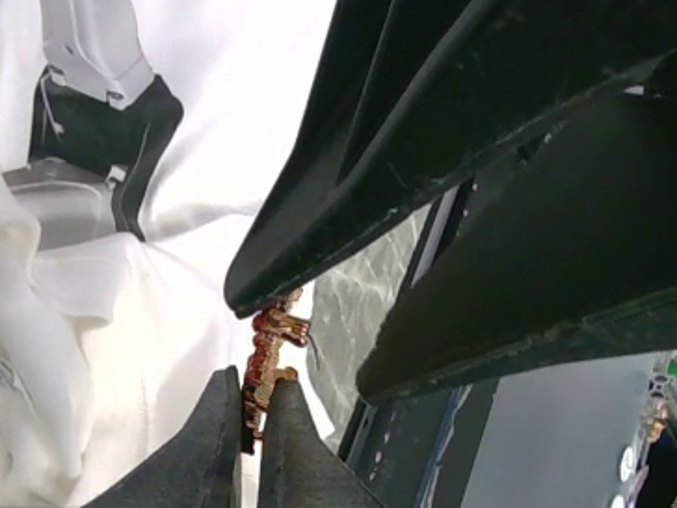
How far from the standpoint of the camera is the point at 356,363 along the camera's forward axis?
1.352 ft

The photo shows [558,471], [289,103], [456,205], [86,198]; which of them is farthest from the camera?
[558,471]

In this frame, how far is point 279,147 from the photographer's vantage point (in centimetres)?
34.5

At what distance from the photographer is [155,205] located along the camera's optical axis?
289 mm

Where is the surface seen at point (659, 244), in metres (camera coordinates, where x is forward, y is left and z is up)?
(0.106, -0.045, 0.001)

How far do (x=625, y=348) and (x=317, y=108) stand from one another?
2.56 inches

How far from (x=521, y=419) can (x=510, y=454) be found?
0.03 m

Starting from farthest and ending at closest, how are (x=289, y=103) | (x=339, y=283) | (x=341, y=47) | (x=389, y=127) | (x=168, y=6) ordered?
(x=339, y=283) → (x=289, y=103) → (x=168, y=6) → (x=341, y=47) → (x=389, y=127)

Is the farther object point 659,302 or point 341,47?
point 341,47

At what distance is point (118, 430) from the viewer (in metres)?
0.26

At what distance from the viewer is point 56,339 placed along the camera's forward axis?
207 millimetres

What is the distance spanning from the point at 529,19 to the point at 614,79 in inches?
0.42

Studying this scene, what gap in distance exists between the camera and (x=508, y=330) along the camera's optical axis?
4.73 inches

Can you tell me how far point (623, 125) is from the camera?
0.13 m

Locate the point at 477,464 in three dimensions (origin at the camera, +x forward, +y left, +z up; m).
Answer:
(0.532, -0.102, -0.154)

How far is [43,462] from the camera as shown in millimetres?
237

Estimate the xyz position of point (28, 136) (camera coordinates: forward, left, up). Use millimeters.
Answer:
(245, 106, 40)

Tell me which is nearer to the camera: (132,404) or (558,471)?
(132,404)

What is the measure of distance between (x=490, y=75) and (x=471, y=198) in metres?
0.42

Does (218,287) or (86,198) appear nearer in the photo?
(86,198)

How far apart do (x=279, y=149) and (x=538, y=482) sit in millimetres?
431

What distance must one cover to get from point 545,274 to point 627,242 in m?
0.01

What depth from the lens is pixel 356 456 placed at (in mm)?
419
